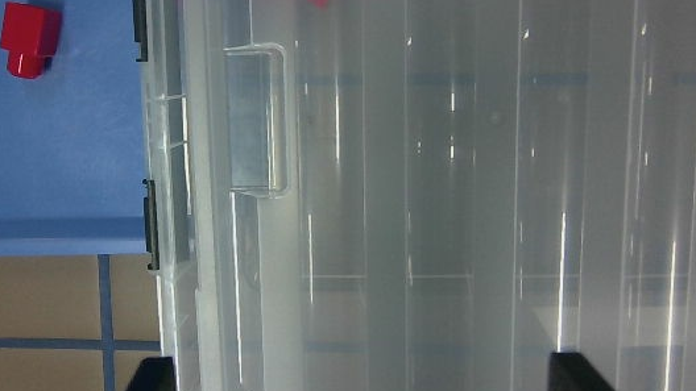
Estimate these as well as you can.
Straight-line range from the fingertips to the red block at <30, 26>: 41 cm.
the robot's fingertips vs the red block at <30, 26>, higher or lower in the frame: Lower.
